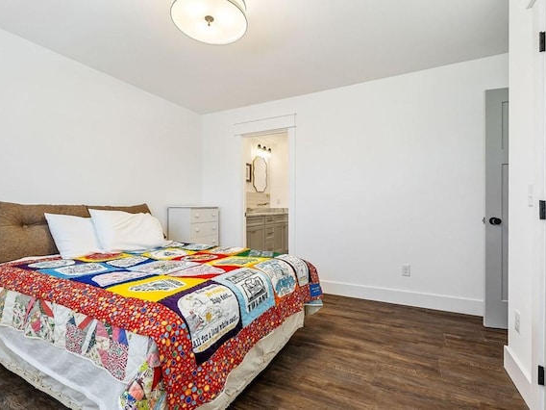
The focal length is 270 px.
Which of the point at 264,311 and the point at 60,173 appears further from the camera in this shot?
the point at 60,173

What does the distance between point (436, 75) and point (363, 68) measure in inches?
28.9

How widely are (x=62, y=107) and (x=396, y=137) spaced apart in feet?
10.8

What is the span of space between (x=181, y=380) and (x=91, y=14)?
2432 millimetres

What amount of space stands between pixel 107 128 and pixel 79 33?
0.90 metres

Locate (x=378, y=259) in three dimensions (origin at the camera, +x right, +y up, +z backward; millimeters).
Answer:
(1165, -602, -3050)

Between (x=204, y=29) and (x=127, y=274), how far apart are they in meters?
1.56

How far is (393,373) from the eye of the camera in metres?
1.72

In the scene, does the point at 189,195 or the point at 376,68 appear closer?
the point at 376,68

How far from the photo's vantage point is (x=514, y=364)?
5.35 feet

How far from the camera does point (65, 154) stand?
96.9 inches

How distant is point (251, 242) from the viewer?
4.29 m

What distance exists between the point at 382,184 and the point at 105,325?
2810 millimetres

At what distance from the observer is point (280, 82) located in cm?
305

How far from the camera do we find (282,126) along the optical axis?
140 inches

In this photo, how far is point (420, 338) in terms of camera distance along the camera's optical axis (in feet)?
7.17

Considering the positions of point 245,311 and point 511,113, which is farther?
point 511,113

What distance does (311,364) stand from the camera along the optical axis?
5.93 ft

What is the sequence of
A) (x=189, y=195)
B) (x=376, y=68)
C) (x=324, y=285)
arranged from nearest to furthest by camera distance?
1. (x=376, y=68)
2. (x=324, y=285)
3. (x=189, y=195)

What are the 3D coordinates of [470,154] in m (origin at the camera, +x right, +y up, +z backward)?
(1.90, 0.49, -2.67)

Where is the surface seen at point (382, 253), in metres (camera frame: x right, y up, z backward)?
(1.20, -0.53, -3.03)

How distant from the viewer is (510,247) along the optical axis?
5.67 feet

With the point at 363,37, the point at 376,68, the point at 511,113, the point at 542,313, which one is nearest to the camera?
the point at 542,313
